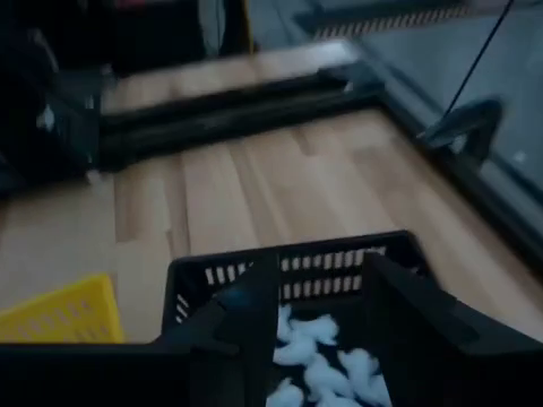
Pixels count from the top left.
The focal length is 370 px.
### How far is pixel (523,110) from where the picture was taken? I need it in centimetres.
171.1

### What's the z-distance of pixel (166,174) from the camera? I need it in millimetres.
363

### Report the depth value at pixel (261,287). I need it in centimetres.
8.1

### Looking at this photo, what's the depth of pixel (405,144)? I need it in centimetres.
37.5

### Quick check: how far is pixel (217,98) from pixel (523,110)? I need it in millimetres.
1843

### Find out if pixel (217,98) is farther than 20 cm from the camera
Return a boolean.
true

